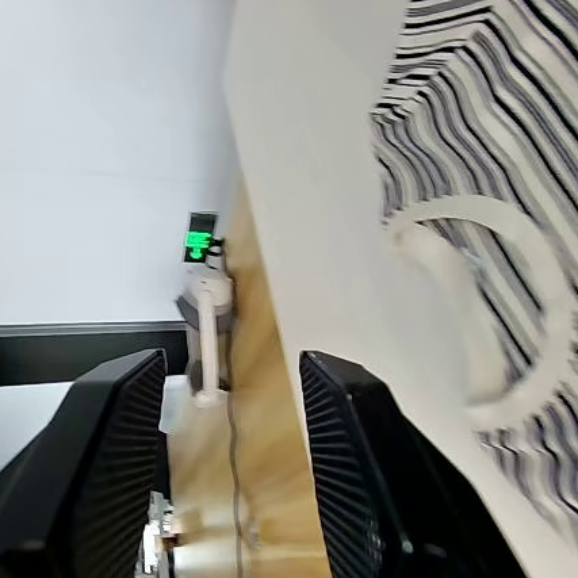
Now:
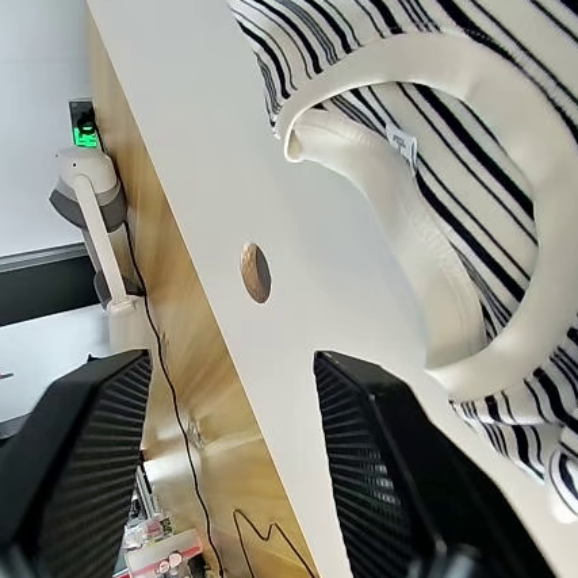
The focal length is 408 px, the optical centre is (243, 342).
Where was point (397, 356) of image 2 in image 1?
hidden
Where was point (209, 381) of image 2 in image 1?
[281, 487]
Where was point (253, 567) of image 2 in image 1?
out of view
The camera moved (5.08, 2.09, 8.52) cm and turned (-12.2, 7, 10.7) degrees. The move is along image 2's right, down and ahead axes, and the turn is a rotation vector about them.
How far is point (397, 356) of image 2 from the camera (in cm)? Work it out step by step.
In image 1: hidden, so can't triangulate
Depth: about 20.1 cm
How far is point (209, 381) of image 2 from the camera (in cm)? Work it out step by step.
In image 1: (281, 487)
Lens distortion: small
Corrected for the turn = (281, 487) rotated by (12.2, -7, -10.7) degrees = (247, 390)
Shift in x = 247 - 209 = 38 px
Pixels from centre = 247 - 243 = 4 px
Depth = (focal length * move right - pixels from centre * move ahead) / shift = (408 * 5.08 - 4 * 8.52) / 38 = (2072.64 - 34.08) / 38 = 2038.56 / 38 = 53.6 cm
